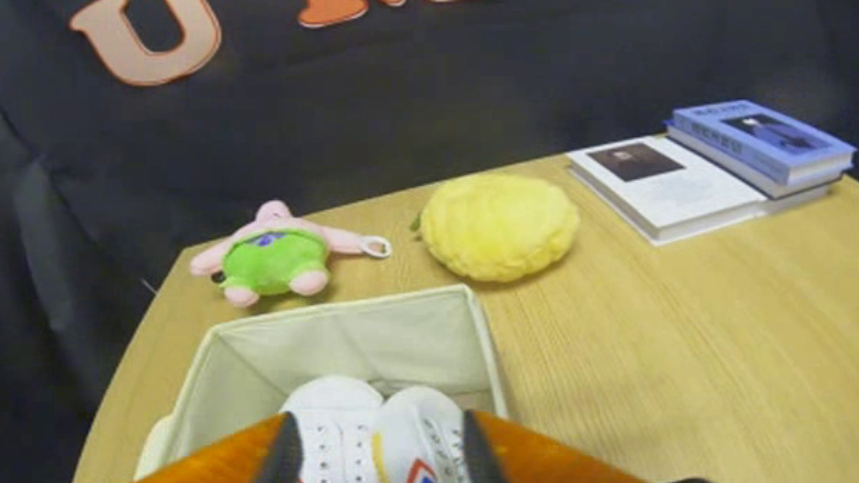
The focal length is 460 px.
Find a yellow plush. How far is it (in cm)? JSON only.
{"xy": [496, 220], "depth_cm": 42.8}
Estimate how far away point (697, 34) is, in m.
0.652
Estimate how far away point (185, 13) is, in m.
0.672
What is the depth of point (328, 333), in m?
0.299
